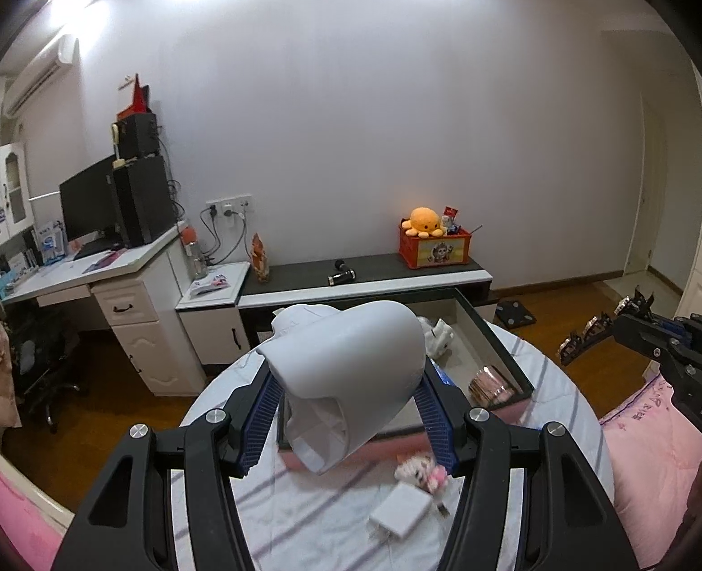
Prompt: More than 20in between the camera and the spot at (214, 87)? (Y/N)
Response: Y.

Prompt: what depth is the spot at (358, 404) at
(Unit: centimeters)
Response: Approximately 7.0cm.

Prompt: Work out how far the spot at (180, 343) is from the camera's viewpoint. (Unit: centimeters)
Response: It's about 105.2cm away.

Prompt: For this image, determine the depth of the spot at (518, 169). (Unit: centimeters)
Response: It's about 136.1cm away.

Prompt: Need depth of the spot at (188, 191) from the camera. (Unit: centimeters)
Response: 117.6cm from the camera.

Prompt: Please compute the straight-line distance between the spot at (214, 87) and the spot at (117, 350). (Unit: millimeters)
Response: Looks like 1761mm.

